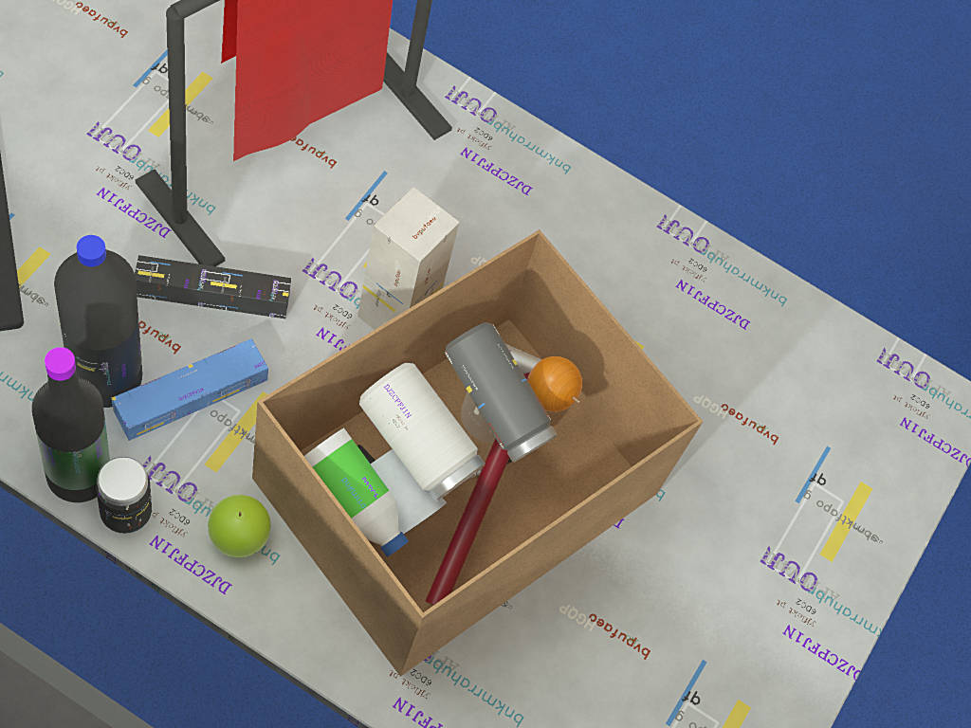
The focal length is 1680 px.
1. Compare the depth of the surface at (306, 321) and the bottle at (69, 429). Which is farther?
the surface at (306, 321)
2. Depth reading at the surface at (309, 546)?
~1.97 m
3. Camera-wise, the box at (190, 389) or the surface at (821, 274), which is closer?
the box at (190, 389)
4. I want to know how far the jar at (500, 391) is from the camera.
~1.89 m
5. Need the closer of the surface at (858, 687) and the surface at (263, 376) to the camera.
the surface at (263, 376)
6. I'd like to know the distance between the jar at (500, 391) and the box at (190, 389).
~0.40 m
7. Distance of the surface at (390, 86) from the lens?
~2.30 m
